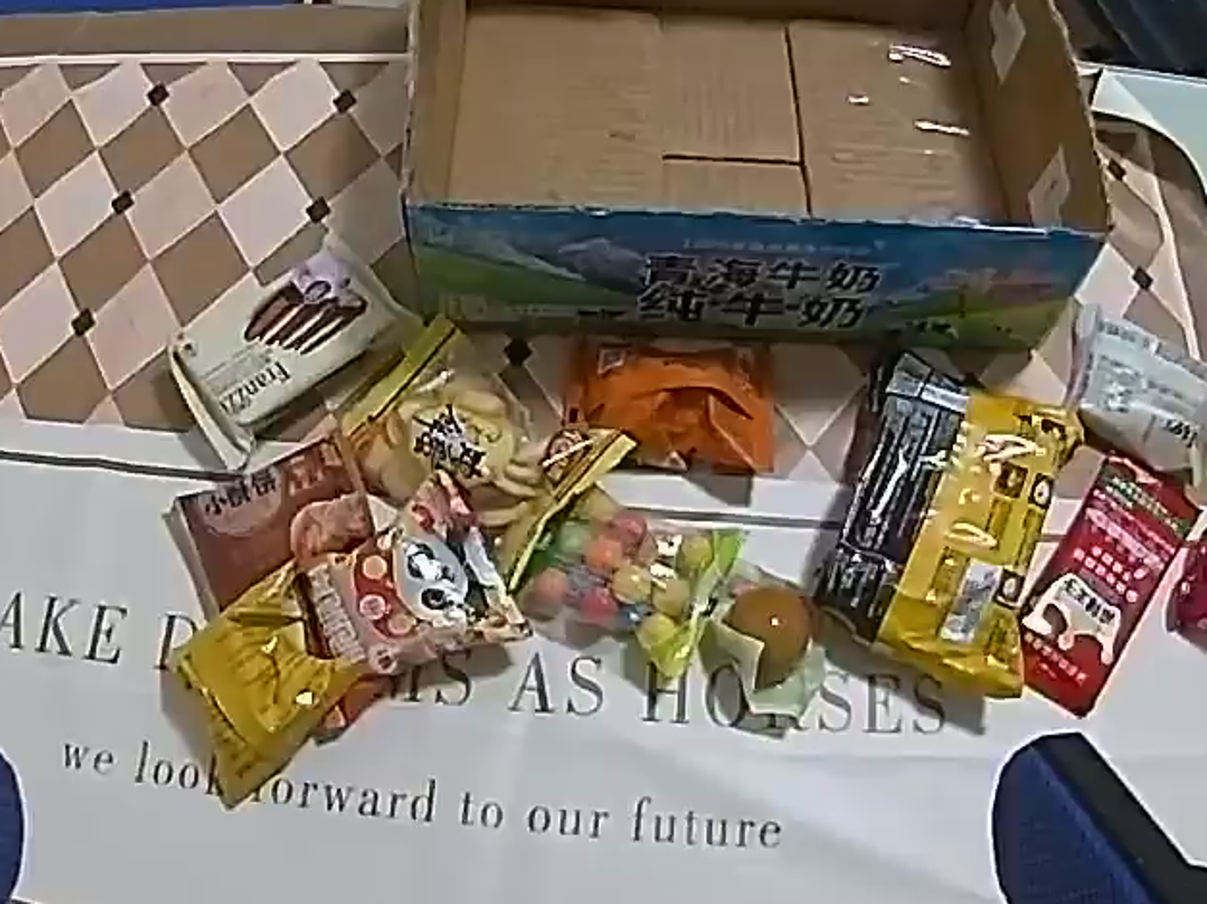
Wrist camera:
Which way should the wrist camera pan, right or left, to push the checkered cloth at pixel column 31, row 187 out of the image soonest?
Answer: right
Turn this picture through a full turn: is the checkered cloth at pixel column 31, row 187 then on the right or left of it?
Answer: left
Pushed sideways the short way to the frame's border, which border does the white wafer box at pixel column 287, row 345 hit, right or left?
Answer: left
